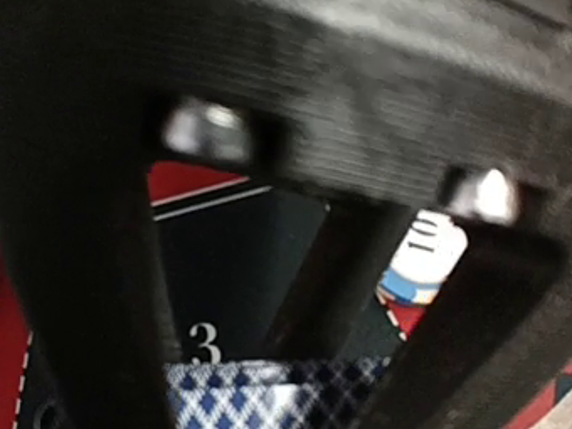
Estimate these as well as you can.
the surface at (84, 414) to the surface at (197, 307) straight line: 127 mm
true distance the surface at (192, 300) to the surface at (271, 258): 28 mm
shallower of the surface at (185, 263) and the surface at (84, 414): the surface at (84, 414)
sensor-to-surface at (556, 404) distance: 155 mm
